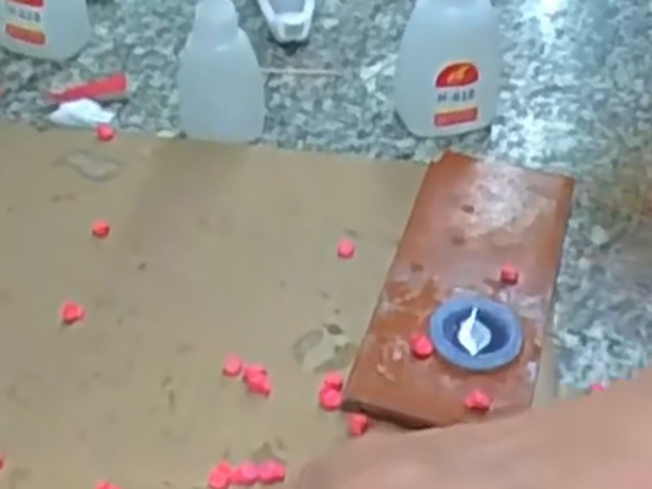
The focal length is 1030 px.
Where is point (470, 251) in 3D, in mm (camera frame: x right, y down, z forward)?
(53, 3, 371)

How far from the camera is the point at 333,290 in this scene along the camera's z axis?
368 mm

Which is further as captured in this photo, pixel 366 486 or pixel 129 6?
pixel 129 6

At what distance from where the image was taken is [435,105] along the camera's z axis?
1.418 ft

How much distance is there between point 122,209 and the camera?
39.7cm

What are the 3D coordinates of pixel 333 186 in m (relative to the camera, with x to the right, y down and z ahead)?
(0.003, -0.023, 0.414)

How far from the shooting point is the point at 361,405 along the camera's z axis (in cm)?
32.3

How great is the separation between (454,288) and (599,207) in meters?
0.09

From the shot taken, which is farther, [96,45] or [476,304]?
[96,45]

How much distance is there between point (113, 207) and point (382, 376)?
0.13m

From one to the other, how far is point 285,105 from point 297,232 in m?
0.09

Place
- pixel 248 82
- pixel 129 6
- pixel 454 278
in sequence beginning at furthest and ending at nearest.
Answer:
pixel 129 6 > pixel 248 82 > pixel 454 278

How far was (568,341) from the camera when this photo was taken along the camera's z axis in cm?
35.5

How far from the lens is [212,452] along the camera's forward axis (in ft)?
1.04

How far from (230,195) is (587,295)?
0.14m

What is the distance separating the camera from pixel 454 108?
0.43m

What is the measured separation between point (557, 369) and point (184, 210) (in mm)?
153

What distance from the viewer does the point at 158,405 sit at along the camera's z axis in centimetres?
33.0

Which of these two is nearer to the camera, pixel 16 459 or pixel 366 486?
pixel 366 486

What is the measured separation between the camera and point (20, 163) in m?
0.42

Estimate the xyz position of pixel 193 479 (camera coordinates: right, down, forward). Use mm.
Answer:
(-39, 70, 310)

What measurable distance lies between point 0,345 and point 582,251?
21.2 centimetres

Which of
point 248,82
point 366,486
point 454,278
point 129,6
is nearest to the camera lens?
point 366,486
